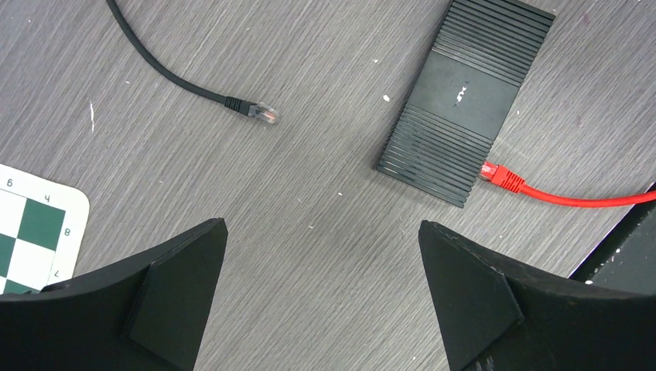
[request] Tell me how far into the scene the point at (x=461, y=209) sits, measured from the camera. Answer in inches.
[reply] Depth: 10 inches.
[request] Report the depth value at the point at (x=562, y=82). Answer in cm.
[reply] Roughly 24 centimeters.
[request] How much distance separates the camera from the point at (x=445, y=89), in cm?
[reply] Approximately 22 centimeters.
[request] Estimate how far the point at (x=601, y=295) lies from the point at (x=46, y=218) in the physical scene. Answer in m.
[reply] Roughly 0.36 meters in a straight line.
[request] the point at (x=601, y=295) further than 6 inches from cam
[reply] no
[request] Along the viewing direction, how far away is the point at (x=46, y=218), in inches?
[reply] Roughly 11 inches.
